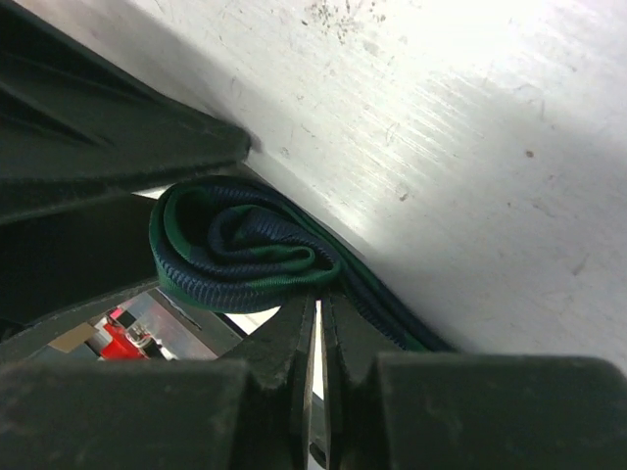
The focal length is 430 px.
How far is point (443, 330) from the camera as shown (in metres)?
0.127

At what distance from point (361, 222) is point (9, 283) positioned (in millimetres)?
118

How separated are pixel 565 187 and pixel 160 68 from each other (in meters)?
0.120

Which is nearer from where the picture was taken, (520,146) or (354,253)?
(520,146)

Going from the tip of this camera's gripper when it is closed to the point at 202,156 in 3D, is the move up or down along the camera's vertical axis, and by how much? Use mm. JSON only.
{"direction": "up", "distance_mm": 39}

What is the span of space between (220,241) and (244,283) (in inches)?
0.70

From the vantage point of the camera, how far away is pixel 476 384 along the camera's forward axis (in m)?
0.032

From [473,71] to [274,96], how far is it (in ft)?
0.173

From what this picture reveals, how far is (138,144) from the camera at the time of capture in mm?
111

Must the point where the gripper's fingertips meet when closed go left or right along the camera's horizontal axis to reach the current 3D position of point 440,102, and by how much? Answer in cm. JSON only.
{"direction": "right", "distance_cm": 2.1}

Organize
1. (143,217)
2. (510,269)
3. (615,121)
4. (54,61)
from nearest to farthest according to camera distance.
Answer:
(615,121) → (510,269) → (54,61) → (143,217)

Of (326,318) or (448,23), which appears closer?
(448,23)

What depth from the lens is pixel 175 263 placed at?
0.415ft

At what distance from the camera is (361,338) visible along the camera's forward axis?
8.9 cm

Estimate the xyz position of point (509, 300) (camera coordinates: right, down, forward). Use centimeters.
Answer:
(4.7, 1.5, 9.9)

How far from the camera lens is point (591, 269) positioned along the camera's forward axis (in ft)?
0.257

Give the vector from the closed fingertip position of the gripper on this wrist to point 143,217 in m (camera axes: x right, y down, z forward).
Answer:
(-0.065, -0.024, 0.012)

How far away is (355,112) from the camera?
92mm

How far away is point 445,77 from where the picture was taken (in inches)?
2.86

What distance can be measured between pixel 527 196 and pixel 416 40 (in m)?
0.035

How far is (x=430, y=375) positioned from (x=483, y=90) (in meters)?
0.054

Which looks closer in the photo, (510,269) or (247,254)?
(510,269)

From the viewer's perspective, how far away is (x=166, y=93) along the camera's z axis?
0.143 meters

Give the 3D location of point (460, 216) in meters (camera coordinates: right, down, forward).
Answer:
(0.032, -0.004, 0.092)

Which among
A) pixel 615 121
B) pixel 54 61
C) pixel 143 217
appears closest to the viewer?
pixel 615 121

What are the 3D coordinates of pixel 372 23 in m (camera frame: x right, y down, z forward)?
(0.011, -0.038, 0.075)

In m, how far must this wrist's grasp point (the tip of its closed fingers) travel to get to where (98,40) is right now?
0.116
